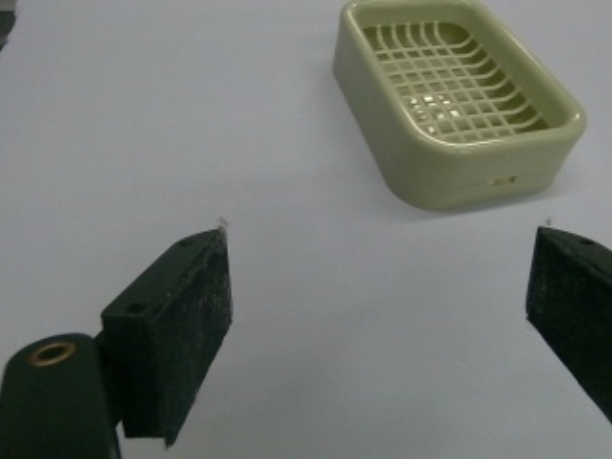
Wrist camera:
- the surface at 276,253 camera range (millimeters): 162
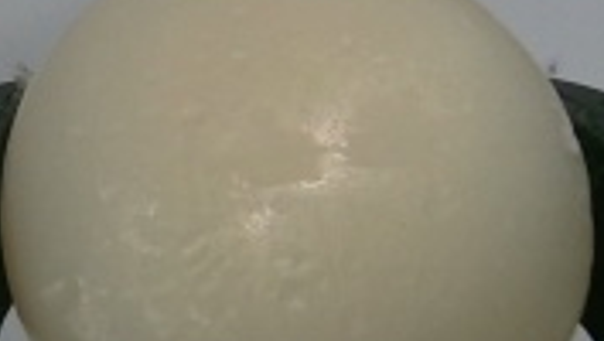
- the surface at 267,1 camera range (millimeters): 79
